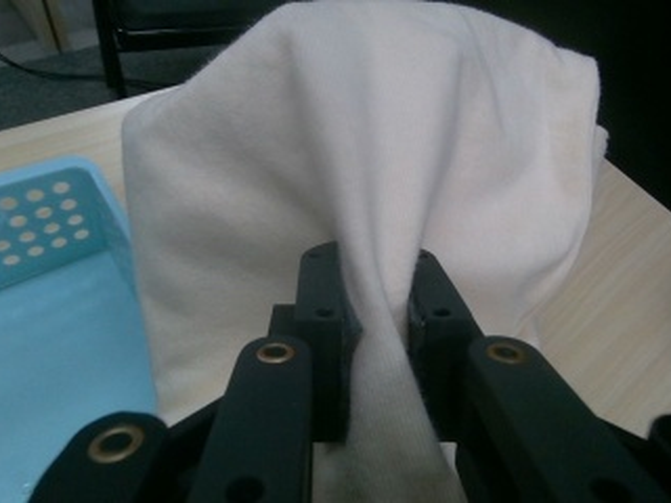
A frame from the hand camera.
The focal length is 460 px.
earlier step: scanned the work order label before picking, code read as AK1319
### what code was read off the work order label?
AK1319

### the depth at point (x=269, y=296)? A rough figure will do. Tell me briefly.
Around 13cm.

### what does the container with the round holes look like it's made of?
blue plastic

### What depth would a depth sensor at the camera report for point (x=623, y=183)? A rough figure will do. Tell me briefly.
Maybe 52cm.

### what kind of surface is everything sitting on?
a light wood-look table

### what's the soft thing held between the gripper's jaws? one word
cloth

